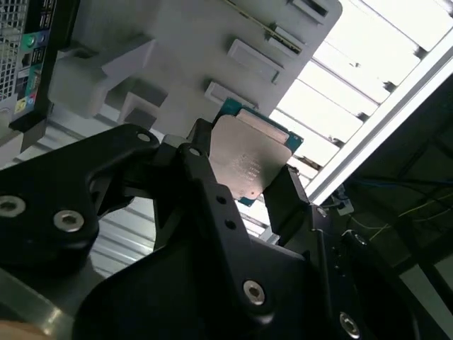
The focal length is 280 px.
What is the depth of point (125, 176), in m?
0.097
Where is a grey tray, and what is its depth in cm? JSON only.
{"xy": [176, 42], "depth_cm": 27.7}
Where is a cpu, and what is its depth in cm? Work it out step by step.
Pixel: (248, 160)
Edges: (211, 134), (277, 173)
Span in pixels = sqrt((277 - 211)**2 + (173 - 134)**2) = 77 px
Actual span ~ 4.1 cm
Distance from the camera = focal length * actual span / span in pixels = 280 * 4.1 / 77 = 14.9 cm
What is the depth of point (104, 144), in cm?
8.9
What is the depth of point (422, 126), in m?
1.130
